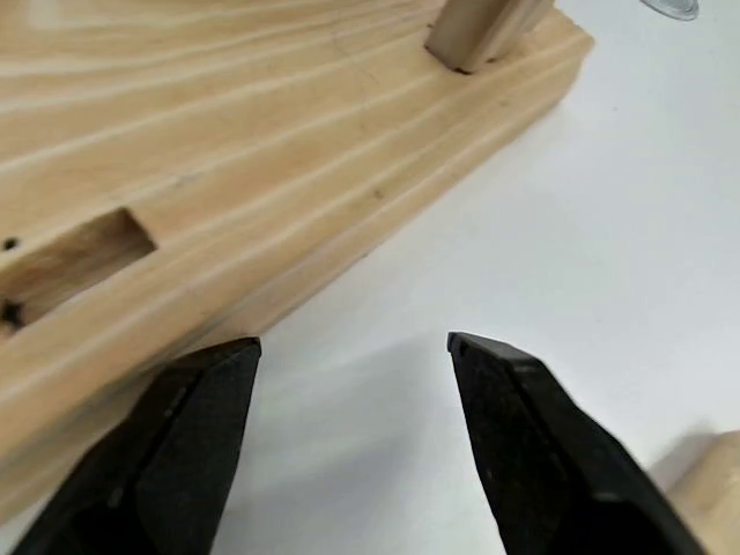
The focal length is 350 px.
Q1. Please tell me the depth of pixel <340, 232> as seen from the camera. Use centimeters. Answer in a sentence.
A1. Its depth is about 10.2 cm.

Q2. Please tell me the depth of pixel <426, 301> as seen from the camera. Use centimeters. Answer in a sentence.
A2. Its depth is about 12.7 cm.

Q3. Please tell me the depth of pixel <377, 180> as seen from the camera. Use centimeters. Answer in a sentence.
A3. Its depth is about 11.0 cm.

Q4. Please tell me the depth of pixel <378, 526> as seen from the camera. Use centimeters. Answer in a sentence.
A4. Its depth is about 9.7 cm.

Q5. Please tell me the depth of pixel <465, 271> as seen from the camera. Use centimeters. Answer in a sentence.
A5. Its depth is about 13.6 cm.

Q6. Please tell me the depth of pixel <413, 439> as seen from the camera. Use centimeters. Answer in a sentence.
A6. Its depth is about 10.6 cm.

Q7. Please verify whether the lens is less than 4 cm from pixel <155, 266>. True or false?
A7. false

